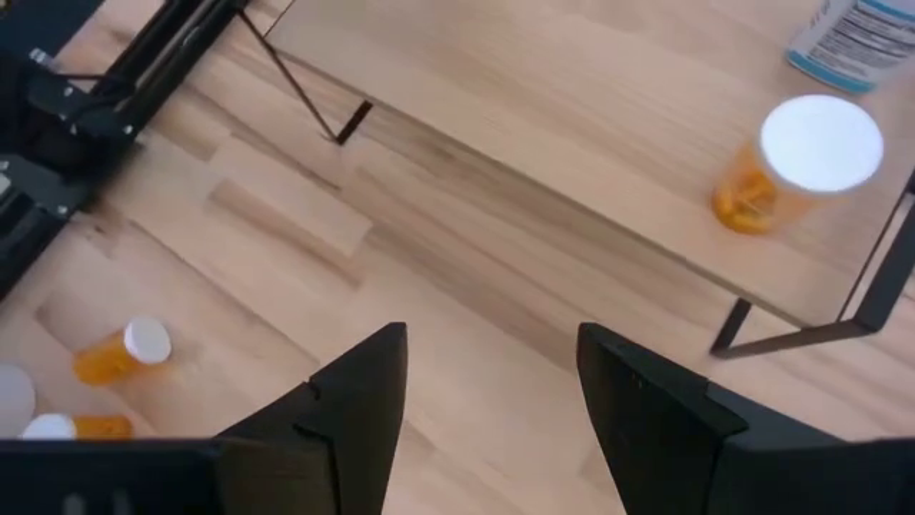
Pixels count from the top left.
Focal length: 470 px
**The round white cap at (821, 140): offset from the fingertips, in the hand frame?**
5.6 in right, 1.4 in up, 4.0 in forward.

**The white bottle, relative to the gripper: left side or right side?**
Right.

**The white bottle is how far from the camera?**
Roughly 9.5 in.

